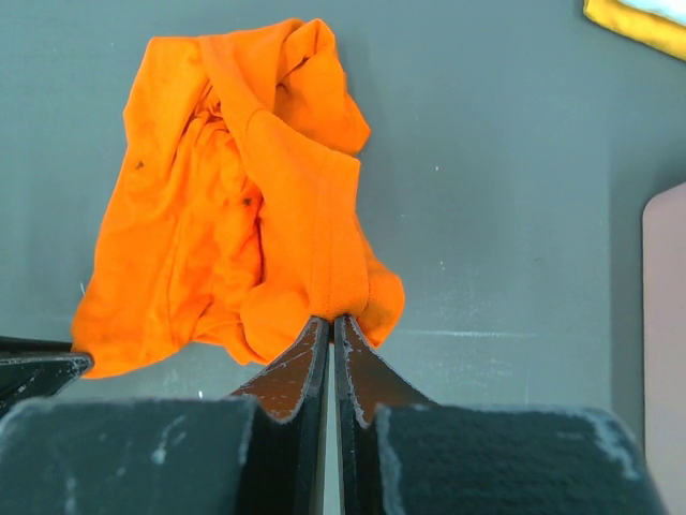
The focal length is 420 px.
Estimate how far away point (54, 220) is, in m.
0.393
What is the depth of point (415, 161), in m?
0.375
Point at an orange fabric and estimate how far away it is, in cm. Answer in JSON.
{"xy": [232, 240], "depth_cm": 34.8}
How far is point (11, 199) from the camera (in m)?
0.397
